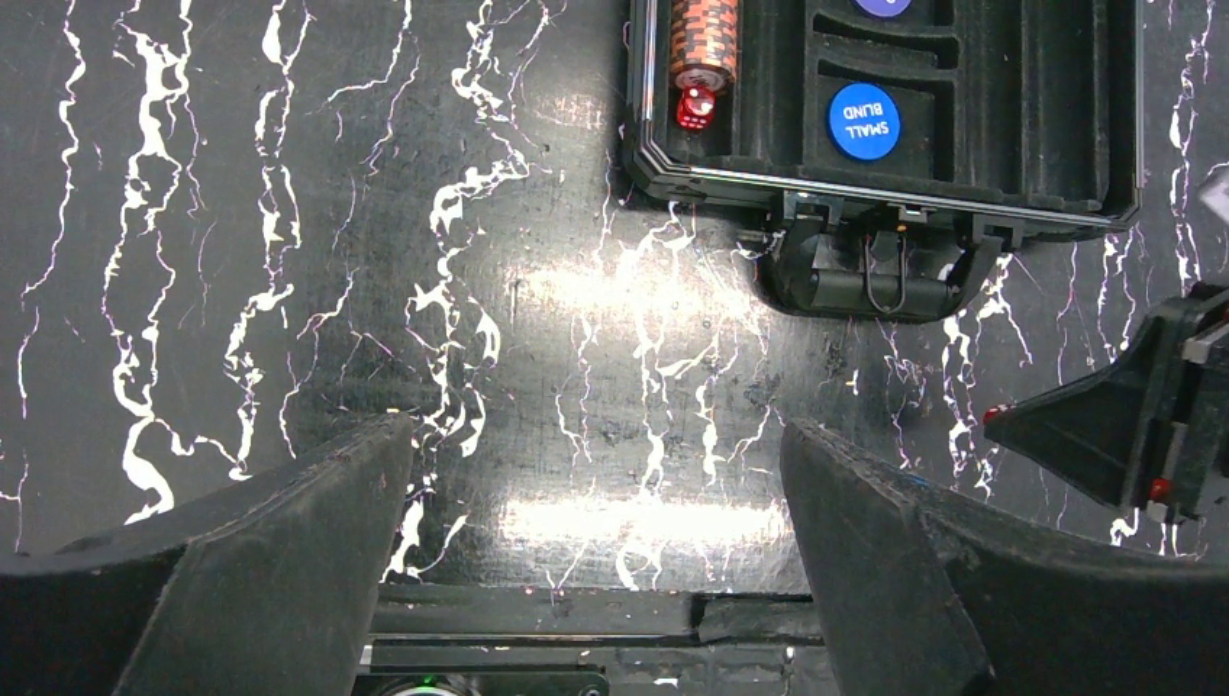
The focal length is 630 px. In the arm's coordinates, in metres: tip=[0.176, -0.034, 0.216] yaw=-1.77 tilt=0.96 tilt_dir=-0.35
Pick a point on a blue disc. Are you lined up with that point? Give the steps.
Blue disc: pixel (864, 116)
Going straight down, the gripper lands at: (520, 408)
Offset right in the picture: about 0.208 m
Offset up in the picture: about 0.181 m
Picture right, in the arm's axes = (cos(yaw), sin(yaw)) = (cos(-1.77), sin(-1.77)) = (-0.198, -0.980)
Picture up, in the arm's axes = (-sin(yaw), cos(yaw)) = (0.980, -0.198)
Move = offset right * picture right + offset up * picture up = 0.208 * (-0.198, -0.980) + 0.181 * (0.980, -0.198) = (0.136, -0.240) m
New position = tip + move = (0.176, -0.034) + (0.136, -0.240) = (0.312, -0.274) m
Distance to move = sqrt(0.136^2 + (-0.240)^2) = 0.276 m
Lined up (within 0.02 m)? 0.276 >= 0.02, so no
